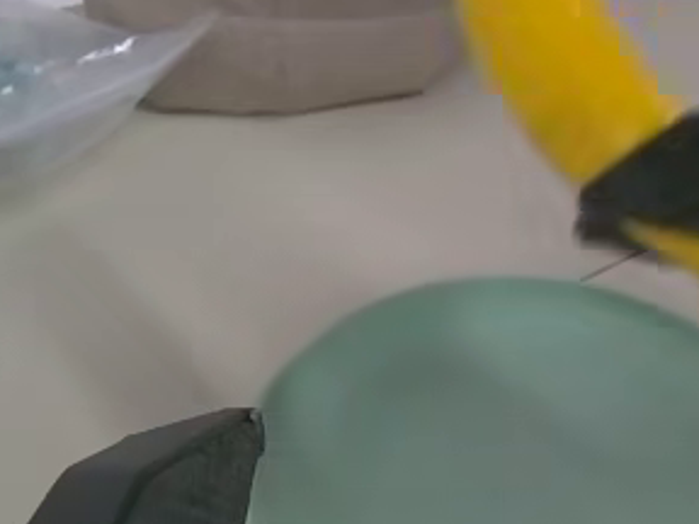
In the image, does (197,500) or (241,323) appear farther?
(241,323)

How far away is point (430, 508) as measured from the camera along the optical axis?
31.1 cm

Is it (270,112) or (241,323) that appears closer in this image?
(241,323)

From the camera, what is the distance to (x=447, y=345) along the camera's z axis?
376 mm

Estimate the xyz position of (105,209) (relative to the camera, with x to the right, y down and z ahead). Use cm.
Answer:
(-11.3, -2.3, 47.8)

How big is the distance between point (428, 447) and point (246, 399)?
7.3cm

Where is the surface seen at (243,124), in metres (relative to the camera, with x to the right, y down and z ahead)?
(-0.055, -0.073, 0.546)

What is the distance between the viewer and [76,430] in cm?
35.7

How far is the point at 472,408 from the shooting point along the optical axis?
1.148 feet

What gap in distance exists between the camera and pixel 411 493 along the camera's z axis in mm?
316

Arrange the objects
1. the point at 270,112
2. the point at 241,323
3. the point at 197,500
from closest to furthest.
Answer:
1. the point at 197,500
2. the point at 241,323
3. the point at 270,112

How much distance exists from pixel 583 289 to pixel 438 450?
105mm

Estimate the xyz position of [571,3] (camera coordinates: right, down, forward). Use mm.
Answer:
(49, -57, 213)

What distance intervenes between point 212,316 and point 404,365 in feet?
0.289

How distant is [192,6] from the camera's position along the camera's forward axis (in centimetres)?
55.9

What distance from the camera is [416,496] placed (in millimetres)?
316

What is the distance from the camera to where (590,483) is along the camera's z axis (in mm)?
316

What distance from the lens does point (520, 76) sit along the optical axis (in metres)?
0.220

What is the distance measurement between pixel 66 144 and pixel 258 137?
0.095 metres

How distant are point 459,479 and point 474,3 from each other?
0.165 meters

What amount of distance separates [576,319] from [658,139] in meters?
0.194

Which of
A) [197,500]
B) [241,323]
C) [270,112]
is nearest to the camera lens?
[197,500]
